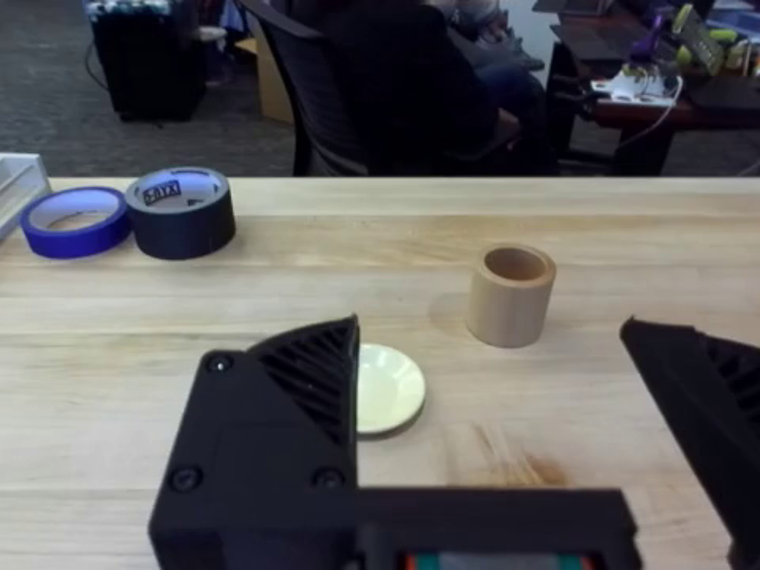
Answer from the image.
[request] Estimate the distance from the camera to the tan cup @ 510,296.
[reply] 0.403 m
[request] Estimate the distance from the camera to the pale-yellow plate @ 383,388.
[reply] 0.391 m
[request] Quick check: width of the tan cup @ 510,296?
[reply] 0.056 m
